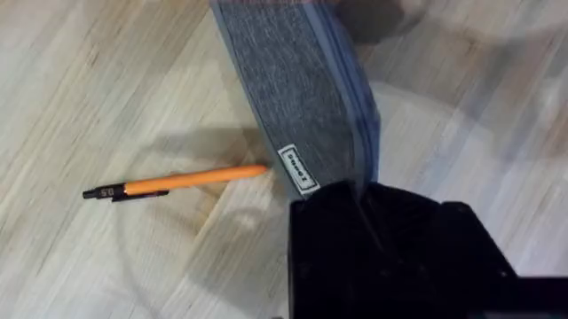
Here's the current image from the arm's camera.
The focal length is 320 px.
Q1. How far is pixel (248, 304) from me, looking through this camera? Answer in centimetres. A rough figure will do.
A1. The camera is 27 centimetres from pixel (248, 304).

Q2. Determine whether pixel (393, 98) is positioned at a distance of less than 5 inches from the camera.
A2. Nope.

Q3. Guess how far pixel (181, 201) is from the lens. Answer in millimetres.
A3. It's 267 millimetres away.

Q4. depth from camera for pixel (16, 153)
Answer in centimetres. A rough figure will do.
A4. That's 26 centimetres.

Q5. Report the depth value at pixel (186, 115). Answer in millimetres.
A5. I'd estimate 270 millimetres.

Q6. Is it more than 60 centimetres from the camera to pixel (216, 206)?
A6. Nope.

